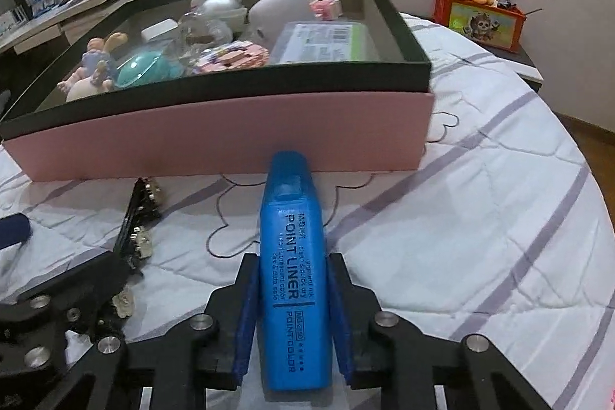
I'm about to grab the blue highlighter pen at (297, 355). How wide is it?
2.3 cm.

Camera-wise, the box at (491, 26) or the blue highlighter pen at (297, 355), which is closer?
The blue highlighter pen.

